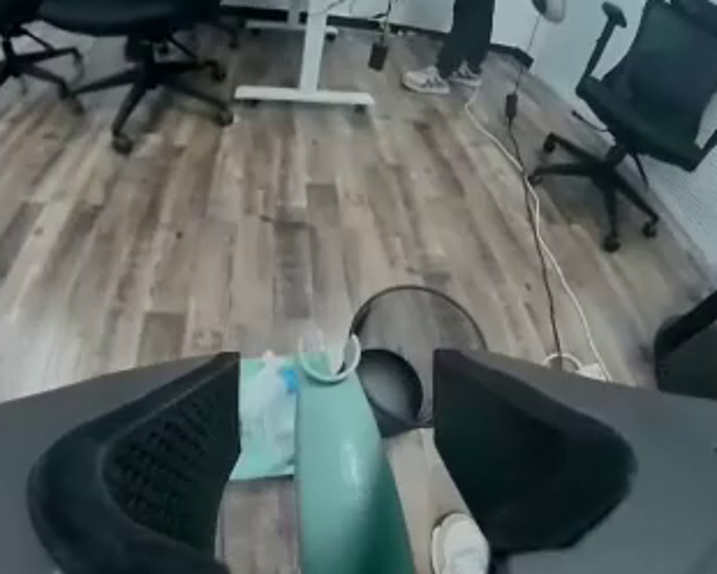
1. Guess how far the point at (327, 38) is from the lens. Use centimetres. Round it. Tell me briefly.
In camera coordinates, the point at (327, 38) has a depth of 181 centimetres.
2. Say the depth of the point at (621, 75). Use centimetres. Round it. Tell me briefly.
In this image, the depth of the point at (621, 75) is roughly 122 centimetres.
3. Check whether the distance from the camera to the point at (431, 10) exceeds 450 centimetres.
No
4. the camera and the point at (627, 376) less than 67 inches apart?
Yes
